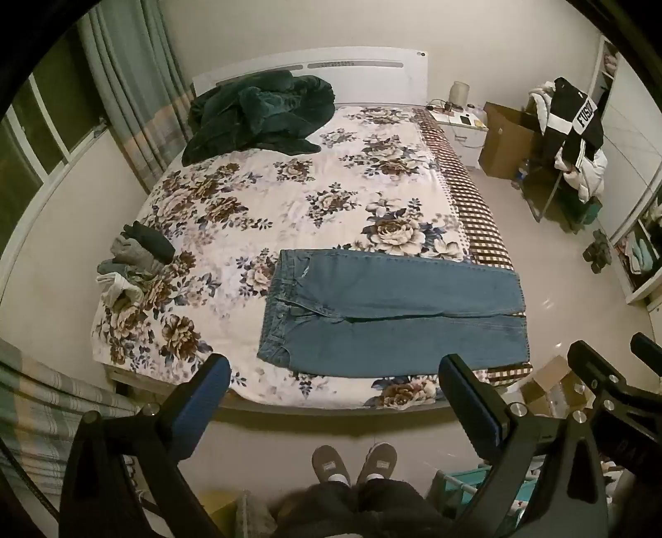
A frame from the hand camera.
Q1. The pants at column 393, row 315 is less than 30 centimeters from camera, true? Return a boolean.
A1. false

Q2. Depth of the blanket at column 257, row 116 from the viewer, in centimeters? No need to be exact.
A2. 112 centimeters

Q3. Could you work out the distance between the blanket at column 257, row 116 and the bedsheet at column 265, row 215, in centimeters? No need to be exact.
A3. 66 centimeters

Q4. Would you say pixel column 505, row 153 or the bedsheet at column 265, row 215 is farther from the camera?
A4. pixel column 505, row 153

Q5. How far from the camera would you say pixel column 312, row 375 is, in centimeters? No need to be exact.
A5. 68 centimeters

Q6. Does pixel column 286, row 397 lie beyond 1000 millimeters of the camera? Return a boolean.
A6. false

